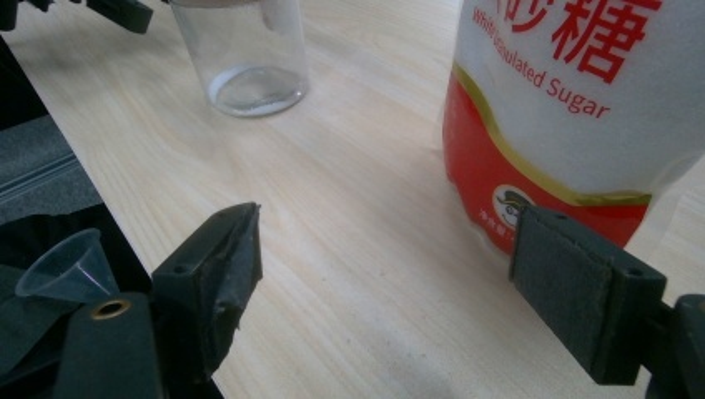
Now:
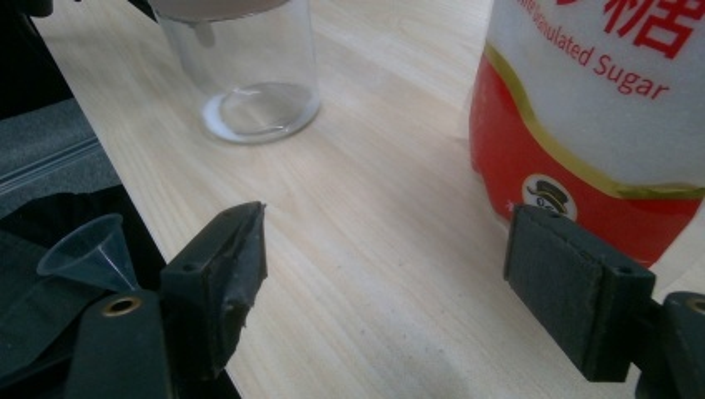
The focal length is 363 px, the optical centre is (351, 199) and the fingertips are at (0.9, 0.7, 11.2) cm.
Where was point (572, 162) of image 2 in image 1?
[534, 173]
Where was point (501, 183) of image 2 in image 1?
[474, 193]
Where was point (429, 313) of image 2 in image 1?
[411, 319]
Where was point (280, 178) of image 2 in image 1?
[263, 194]
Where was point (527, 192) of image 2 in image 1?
[497, 201]
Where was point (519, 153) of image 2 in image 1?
[488, 165]
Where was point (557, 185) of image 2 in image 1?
[523, 195]
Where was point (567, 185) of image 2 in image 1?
[531, 194]
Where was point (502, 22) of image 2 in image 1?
[468, 44]
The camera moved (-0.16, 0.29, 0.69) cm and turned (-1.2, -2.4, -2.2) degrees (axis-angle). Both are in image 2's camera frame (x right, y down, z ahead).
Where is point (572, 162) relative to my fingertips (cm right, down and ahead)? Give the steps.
Same point in image 1: (534, 173)
Lens distortion: small
Corrected for the turn = (534, 173) rotated by (1.2, 2.4, 2.2) degrees = (555, 172)
Parallax in x = 555 − 572 = -17 px
Pixels from centre = 555 − 351 = 204 px
Depth = (focal length × move right − pixels from centre × move ahead) ÷ parallax = (363 × (-0.16) − 204 × 0.69) ÷ (-17) = (-58.08 − 140.76) ÷ (-17) = -198.84 ÷ (-17) = 11.7 cm
Right of the camera = (x − centre x) × depth ÷ focal length = (572 − 351) × 11.7 ÷ 363 = 7.1 cm
Down from the camera = (y − centre y) × depth ÷ focal length = (162 − 199) × 11.7 ÷ 363 = -1.2 cm
Offset = (right, down, depth) − fingertips = (7.1, -1.2, 11.7) − (0.9, 0.7, 11.2) = (6.2, -1.9, 0.5) cm
Between the fingers? no
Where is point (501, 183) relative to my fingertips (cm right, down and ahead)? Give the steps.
Same point in image 1: (474, 193)
Lens distortion: small
Corrected for the turn = (474, 193) rotated by (1.2, 2.4, 2.2) degrees = (492, 190)
Parallax in x = 492 − 501 = -9 px, too small to triangulate
Estimated depth ≈ 15.5 cm
Right of the camera = (x − centre x) × depth ÷ focal length = (501 − 351) × 15.5 ÷ 363 = 6.4 cm
Down from the camera = (y − centre y) × depth ÷ focal length = (183 − 199) × 15.5 ÷ 363 = -0.7 cm
Offset = (right, down, depth) − fingertips = (6.4, -0.7, 15.5) − (0.9, 0.7, 11.2) = (5.5, -1.4, 4.3) cm
Between the fingers? no
